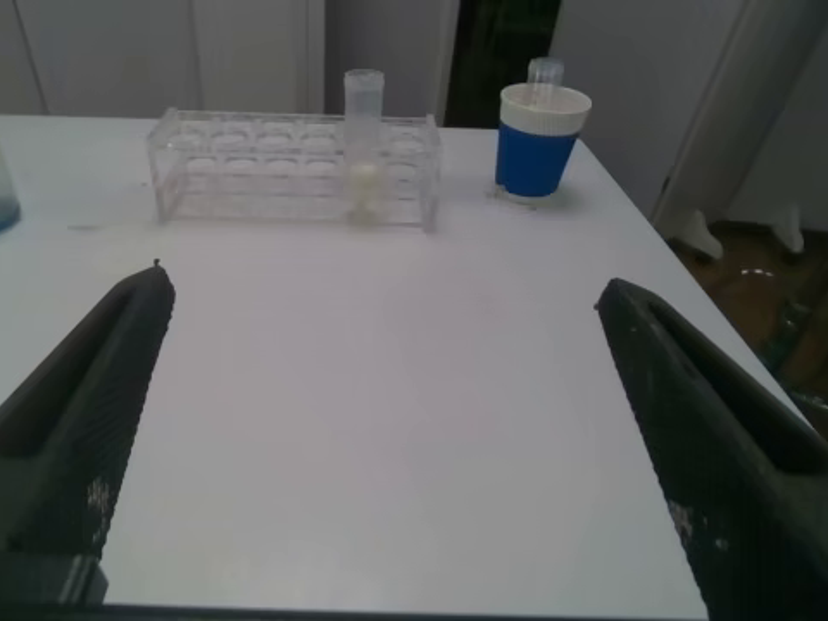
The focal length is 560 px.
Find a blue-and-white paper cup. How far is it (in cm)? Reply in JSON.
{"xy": [540, 128], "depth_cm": 47.7}
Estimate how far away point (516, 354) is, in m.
0.366
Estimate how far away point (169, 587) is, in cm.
24.9
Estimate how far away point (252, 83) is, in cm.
118.5
